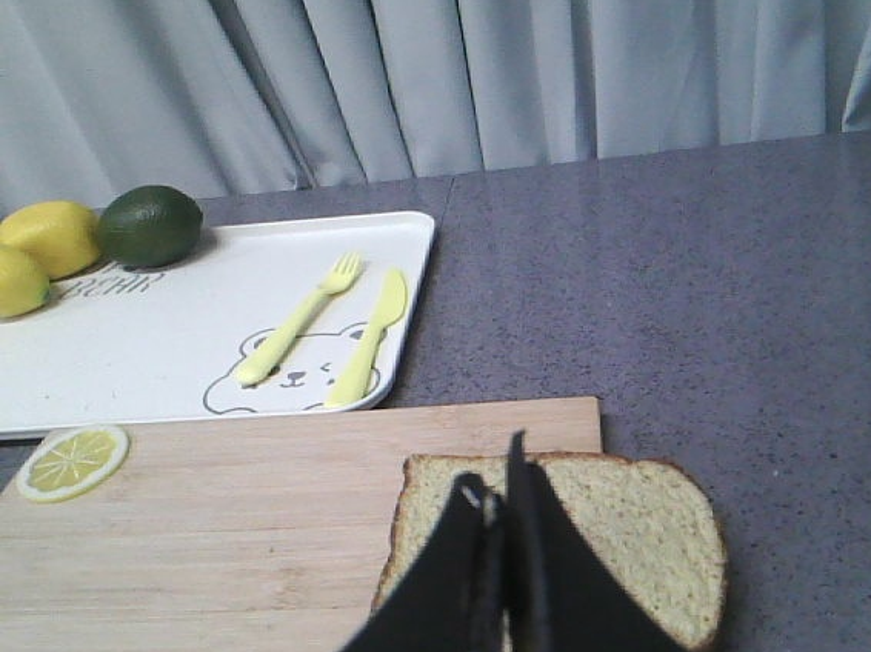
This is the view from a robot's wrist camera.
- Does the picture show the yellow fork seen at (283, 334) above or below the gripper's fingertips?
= above
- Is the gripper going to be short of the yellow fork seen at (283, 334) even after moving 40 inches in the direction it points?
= no
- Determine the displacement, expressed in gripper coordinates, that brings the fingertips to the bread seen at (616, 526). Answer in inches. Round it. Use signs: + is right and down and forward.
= +2, +5, +7
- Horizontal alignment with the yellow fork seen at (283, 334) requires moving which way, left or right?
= left
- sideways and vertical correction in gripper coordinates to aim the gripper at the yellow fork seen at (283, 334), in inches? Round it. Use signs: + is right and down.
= -6, +5
